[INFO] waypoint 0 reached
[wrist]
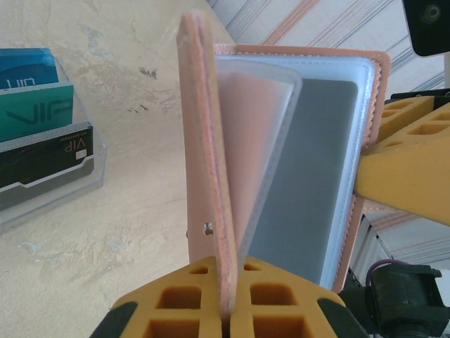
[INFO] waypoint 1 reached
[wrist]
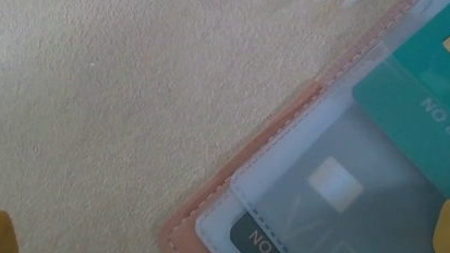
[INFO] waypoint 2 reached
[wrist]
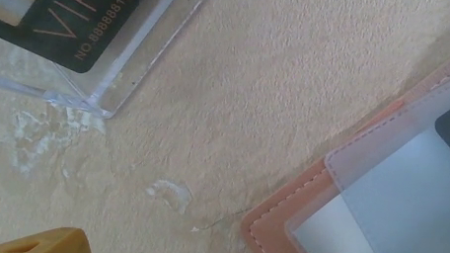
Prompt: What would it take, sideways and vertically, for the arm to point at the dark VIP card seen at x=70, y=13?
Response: Jog 2.2 inches to the left and 1.9 inches up.

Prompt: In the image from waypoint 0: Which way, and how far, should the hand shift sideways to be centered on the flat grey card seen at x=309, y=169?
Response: About 1.3 inches to the right.

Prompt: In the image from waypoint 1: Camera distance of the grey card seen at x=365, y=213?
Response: Its depth is about 3.8 inches.

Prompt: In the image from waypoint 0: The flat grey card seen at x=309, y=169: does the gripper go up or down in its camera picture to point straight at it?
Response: It's up.

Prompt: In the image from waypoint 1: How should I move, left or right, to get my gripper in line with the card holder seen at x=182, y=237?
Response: Left, I think.

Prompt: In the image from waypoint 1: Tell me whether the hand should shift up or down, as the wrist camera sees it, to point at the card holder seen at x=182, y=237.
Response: I'd say down.

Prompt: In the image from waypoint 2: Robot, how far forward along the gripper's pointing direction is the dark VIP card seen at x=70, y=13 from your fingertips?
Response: 1.3 inches in the pointing direction.

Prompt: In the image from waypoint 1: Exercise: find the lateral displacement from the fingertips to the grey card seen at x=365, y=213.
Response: 1.3 inches to the right or so.

